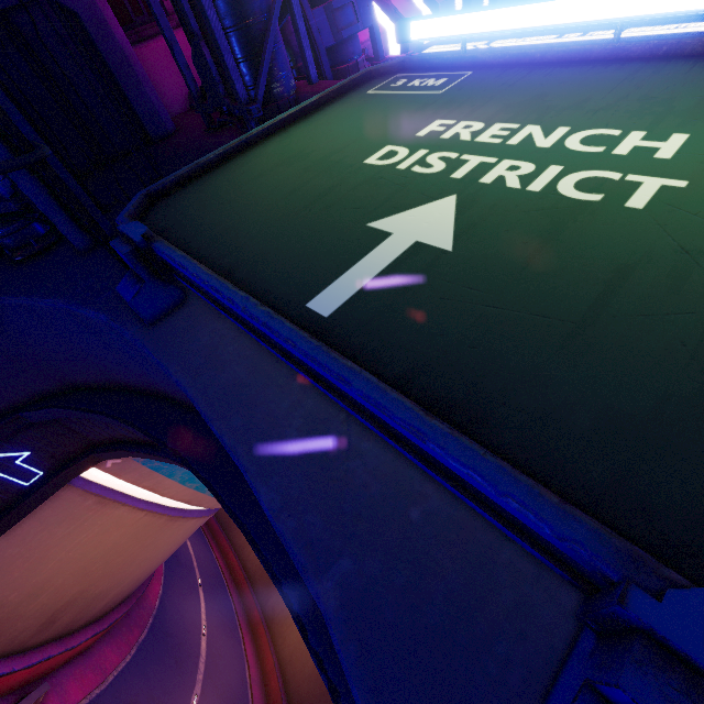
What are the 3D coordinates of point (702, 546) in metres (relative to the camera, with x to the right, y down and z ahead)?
(1.25, 0.69, 1.26)

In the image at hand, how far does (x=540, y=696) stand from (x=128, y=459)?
11.9 meters

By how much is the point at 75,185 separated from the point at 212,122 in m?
4.94

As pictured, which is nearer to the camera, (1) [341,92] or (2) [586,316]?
(2) [586,316]

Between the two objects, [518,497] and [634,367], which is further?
[634,367]

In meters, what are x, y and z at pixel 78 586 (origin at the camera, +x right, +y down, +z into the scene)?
(-10.12, 8.69, 13.03)

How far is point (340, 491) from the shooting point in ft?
7.73

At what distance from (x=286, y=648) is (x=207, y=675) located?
900 centimetres

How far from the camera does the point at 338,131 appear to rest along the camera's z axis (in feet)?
16.3

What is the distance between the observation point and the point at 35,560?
35.4ft

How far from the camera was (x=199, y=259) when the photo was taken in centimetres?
350

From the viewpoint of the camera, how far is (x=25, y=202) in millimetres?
5309

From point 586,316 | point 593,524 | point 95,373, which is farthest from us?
point 95,373

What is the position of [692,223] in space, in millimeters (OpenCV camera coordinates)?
(2199, -828, 2273)

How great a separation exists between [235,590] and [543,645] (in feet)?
150

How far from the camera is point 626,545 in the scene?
120 centimetres

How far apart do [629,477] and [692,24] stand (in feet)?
40.3

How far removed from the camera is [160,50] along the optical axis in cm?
1227

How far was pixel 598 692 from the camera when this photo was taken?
1.23 metres

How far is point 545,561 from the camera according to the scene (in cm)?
151

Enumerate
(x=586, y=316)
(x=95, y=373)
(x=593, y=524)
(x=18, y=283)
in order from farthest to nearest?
(x=95, y=373) > (x=18, y=283) > (x=586, y=316) > (x=593, y=524)

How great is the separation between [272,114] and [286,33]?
11.1 ft

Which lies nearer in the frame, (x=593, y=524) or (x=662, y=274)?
(x=593, y=524)
